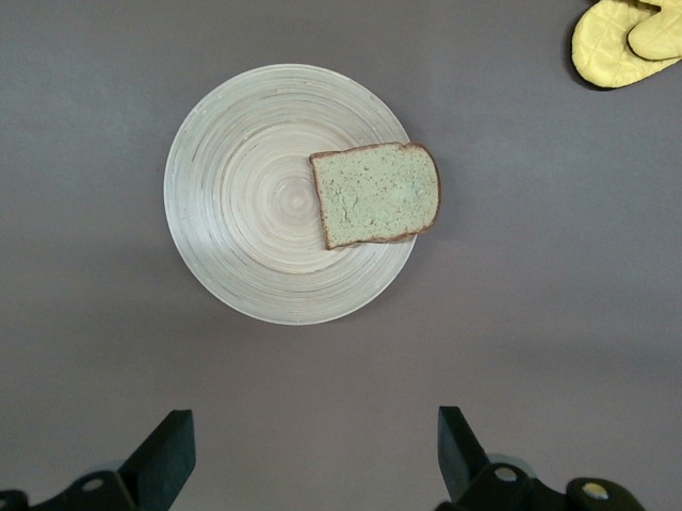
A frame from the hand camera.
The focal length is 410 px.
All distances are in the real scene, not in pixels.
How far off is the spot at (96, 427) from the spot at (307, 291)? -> 36.1 centimetres
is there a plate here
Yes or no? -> yes
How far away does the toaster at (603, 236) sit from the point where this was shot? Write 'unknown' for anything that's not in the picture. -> unknown
